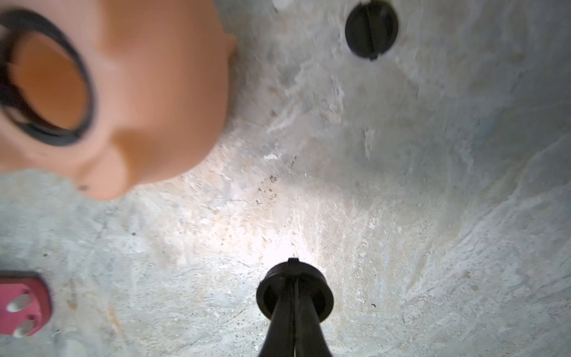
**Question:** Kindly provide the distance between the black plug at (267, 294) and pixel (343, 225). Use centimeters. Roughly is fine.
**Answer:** 10

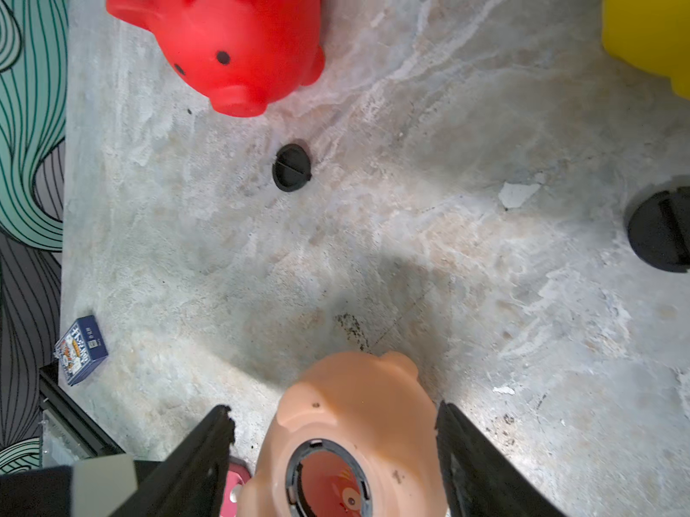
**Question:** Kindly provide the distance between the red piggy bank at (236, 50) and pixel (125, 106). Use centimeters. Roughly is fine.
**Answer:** 26

